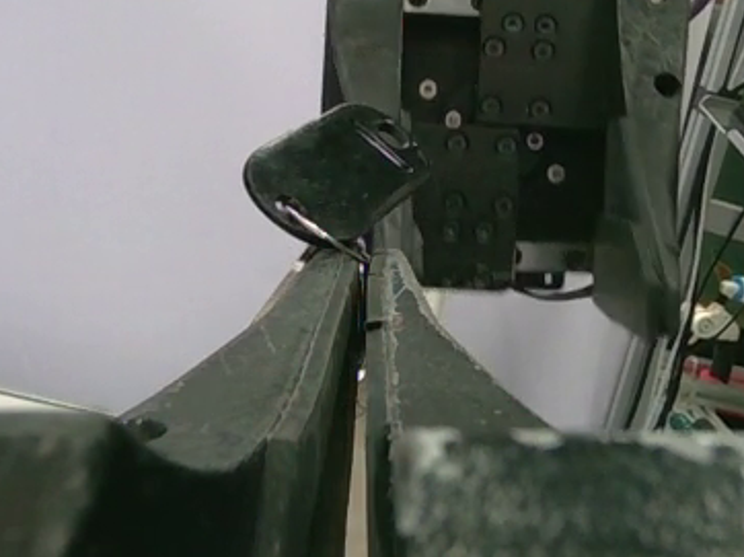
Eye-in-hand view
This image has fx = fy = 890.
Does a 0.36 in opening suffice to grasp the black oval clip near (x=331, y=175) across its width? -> no
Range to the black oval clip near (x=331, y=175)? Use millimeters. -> 146 mm
